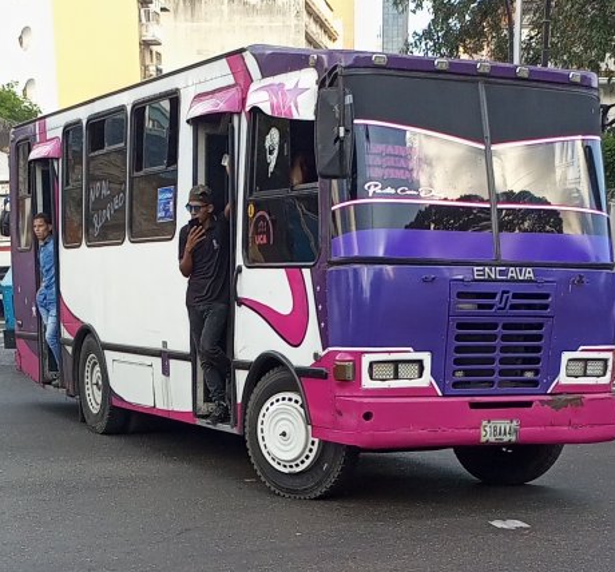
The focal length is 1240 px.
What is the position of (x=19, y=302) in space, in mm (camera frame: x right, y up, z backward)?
(-3122, -180, -13419)

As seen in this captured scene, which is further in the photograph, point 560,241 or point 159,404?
point 159,404

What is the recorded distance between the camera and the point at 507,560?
641 centimetres

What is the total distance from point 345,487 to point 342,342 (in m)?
1.10

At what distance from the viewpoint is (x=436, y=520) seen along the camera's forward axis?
741 cm

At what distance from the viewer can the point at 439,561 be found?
6371 millimetres

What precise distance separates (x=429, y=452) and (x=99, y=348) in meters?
3.09

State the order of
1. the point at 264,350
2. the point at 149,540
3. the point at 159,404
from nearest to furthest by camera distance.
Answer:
the point at 149,540 < the point at 264,350 < the point at 159,404

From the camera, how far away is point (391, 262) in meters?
7.39

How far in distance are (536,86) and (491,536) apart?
294cm

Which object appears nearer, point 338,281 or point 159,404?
point 338,281

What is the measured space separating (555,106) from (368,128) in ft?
4.61

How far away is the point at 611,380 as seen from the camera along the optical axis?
26.5 feet

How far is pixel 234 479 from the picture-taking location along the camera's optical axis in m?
8.76

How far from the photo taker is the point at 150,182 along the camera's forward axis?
32.4 feet

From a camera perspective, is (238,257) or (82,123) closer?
(238,257)

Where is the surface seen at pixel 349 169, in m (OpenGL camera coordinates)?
(0.25, 0.70, -7.37)

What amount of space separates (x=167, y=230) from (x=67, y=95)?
7115 centimetres

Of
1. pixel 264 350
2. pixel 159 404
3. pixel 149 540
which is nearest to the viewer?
pixel 149 540

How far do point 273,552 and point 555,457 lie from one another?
281 centimetres

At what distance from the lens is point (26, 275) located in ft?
43.2

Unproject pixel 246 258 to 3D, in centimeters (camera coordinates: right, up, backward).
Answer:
(-41, 19, -834)

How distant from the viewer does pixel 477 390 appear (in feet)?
25.1
